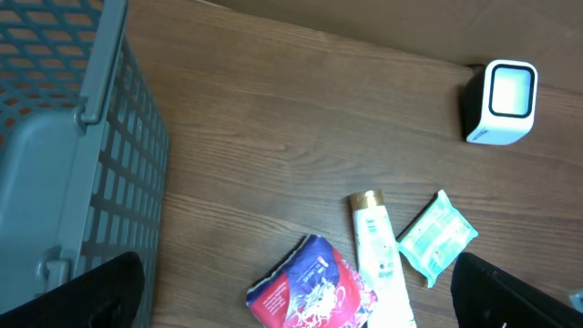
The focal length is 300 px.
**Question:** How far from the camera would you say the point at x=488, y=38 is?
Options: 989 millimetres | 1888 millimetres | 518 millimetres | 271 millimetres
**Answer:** 518 millimetres

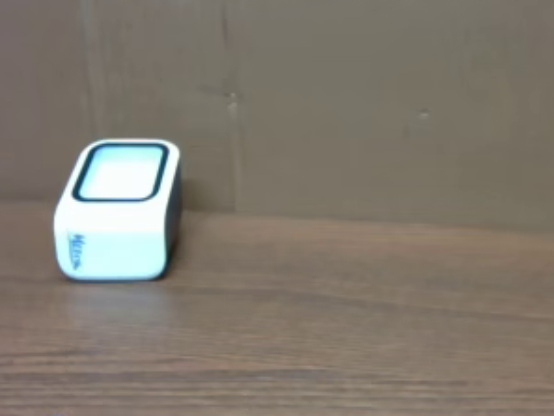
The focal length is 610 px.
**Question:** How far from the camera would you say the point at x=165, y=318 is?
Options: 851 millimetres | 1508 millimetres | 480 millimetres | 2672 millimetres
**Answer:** 480 millimetres

